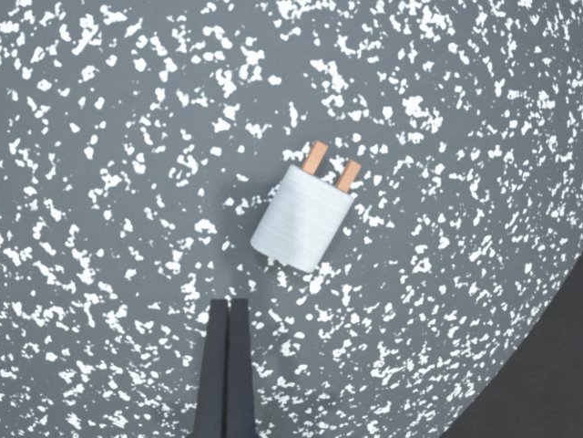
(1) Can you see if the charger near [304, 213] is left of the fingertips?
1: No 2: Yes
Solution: 1: No
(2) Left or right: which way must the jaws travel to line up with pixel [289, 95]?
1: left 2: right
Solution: 2: right
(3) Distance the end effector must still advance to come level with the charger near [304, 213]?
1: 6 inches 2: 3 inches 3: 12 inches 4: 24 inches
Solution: 2: 3 inches
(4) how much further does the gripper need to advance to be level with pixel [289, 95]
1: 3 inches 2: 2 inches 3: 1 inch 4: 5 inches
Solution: 4: 5 inches
